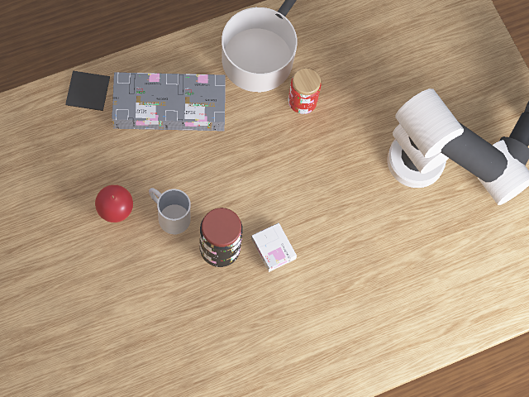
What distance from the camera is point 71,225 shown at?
8.686 ft

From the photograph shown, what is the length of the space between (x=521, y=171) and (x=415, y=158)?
237 mm

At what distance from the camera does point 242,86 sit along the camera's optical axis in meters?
2.771

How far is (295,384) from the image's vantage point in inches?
100.56

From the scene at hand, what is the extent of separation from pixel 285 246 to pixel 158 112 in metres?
0.414

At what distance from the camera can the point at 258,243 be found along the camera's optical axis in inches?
103.51

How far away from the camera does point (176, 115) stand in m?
2.695

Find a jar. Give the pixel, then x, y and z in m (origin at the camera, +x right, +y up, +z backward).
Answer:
(221, 237), at (-0.089, -0.081, -2.498)

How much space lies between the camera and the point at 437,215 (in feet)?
8.868

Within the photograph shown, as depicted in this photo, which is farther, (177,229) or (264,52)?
(264,52)

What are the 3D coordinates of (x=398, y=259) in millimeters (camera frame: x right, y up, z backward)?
(295, -133, -2662)

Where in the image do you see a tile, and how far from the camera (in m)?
[88, 90], 2.755 m

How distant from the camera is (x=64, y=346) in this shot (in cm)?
255.4

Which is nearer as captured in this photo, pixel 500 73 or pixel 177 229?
pixel 177 229

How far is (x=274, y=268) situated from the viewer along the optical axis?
2.629 metres

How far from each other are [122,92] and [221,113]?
227 millimetres

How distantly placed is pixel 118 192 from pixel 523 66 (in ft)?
3.269

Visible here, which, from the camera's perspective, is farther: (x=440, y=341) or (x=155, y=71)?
(x=155, y=71)

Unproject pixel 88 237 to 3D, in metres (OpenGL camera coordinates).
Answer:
(-0.382, -0.085, -2.640)
